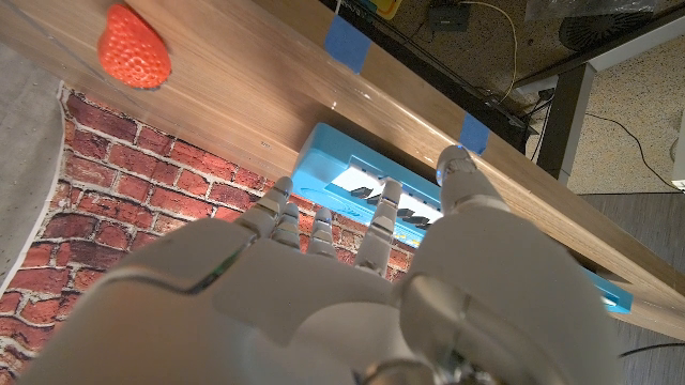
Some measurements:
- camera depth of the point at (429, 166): 8 in
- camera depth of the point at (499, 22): 39 in
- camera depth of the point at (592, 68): 39 in
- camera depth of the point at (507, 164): 7 in
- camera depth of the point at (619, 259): 9 in
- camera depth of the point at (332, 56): 5 in
